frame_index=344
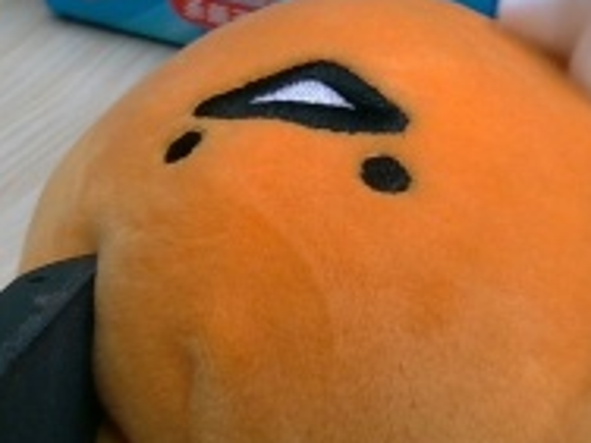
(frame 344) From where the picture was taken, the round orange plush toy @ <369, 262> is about seventy-three millimetres away.
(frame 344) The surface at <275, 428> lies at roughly sixty-eight millimetres from the camera.
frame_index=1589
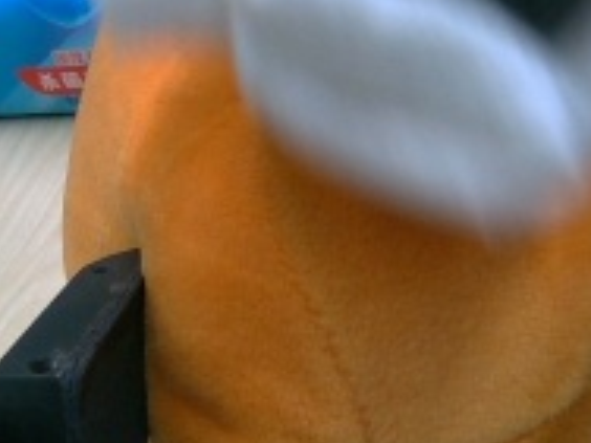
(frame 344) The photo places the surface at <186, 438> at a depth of seventy-two millimetres.
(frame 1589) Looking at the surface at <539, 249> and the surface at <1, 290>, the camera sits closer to the surface at <539, 249>.
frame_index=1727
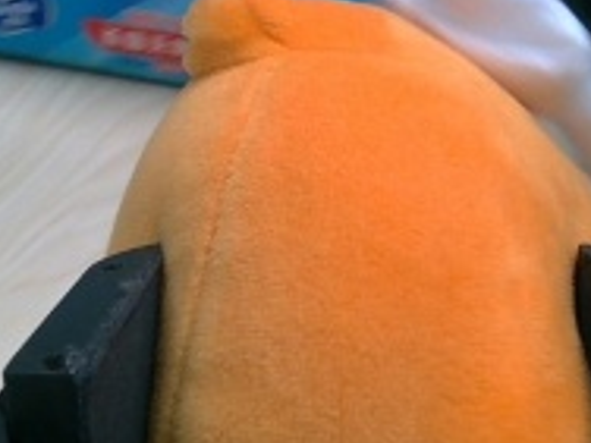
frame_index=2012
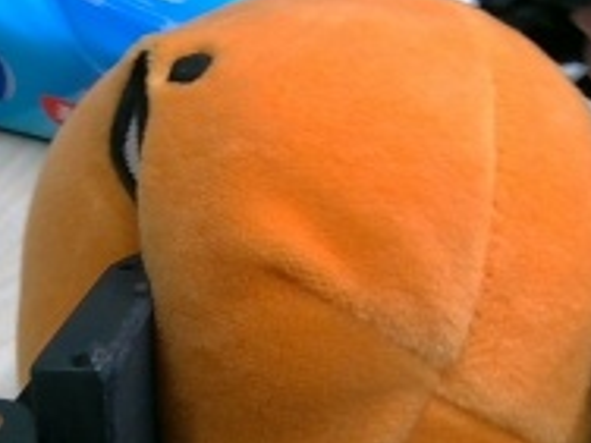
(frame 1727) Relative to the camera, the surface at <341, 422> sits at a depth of eighty-two millimetres.
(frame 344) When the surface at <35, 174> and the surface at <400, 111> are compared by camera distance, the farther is the surface at <35, 174>.
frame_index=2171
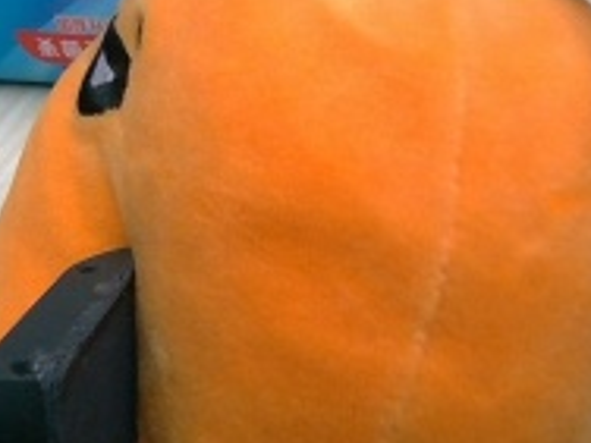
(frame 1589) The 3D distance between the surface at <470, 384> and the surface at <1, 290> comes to one hundred ninety-six millimetres.
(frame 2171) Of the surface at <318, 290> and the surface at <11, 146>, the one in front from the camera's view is the surface at <318, 290>.
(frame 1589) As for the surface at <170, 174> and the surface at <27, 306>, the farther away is the surface at <27, 306>.
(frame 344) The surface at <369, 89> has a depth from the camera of eighty-seven millimetres.
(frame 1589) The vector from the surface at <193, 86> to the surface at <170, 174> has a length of ten millimetres.
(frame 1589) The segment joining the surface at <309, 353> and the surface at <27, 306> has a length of one hundred seventy-five millimetres.
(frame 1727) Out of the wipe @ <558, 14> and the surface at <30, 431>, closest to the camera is the surface at <30, 431>.
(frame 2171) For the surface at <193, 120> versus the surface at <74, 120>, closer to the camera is the surface at <193, 120>.
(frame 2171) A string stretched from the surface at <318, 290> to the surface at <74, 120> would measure forty-five millimetres.
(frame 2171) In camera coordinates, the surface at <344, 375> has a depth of sixty-seven millimetres.
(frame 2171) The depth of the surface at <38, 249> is ninety-three millimetres.
